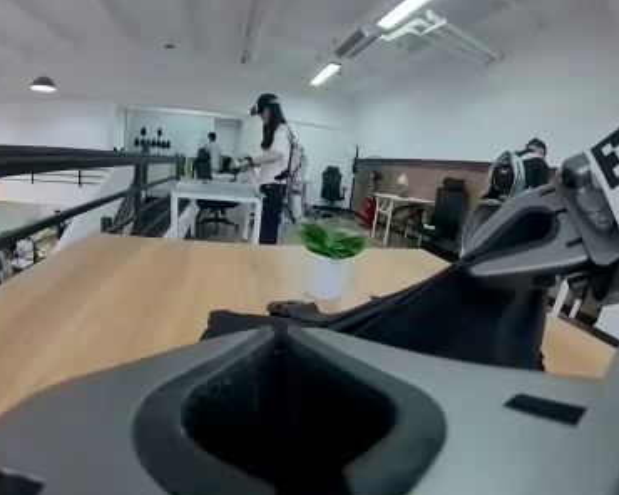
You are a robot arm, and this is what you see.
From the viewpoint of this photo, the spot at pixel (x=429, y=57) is 3.28 m away.
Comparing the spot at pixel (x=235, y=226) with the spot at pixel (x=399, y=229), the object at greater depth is the spot at pixel (x=399, y=229).
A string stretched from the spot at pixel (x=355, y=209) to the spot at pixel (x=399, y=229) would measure 1.62 m.
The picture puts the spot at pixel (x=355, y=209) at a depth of 5.77 m.
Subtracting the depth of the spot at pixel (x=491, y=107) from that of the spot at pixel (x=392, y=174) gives 1.97 m.
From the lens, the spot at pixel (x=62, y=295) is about 0.33 m away.
